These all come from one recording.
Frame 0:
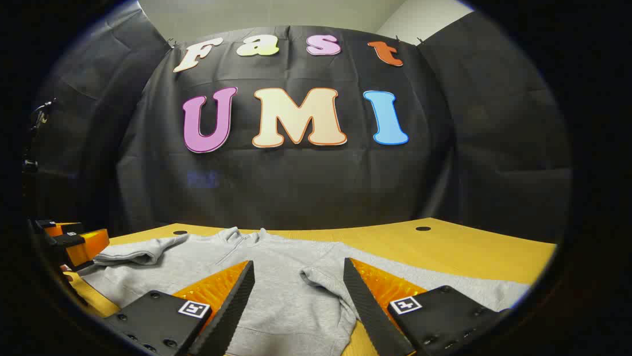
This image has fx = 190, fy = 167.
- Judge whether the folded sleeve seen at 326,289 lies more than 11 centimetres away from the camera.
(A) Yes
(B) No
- A
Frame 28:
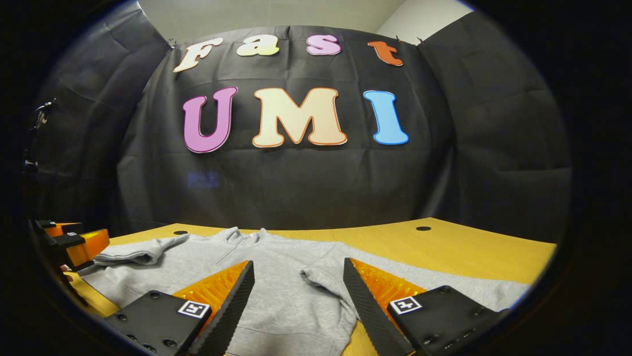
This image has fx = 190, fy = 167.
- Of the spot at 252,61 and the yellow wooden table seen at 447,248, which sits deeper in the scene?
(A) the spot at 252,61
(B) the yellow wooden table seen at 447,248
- A
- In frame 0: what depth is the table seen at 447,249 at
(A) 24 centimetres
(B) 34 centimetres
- B
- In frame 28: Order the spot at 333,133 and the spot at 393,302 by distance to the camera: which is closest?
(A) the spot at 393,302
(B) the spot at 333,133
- A
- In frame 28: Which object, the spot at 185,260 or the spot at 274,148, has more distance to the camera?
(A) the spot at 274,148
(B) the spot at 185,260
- A
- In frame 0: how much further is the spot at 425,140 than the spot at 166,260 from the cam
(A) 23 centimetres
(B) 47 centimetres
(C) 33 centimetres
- B
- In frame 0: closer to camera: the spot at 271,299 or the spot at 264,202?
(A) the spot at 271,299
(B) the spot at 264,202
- A
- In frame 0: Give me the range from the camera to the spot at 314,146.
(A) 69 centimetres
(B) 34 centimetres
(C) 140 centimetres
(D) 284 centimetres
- A
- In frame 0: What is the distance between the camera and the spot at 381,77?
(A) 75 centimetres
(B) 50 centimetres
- A
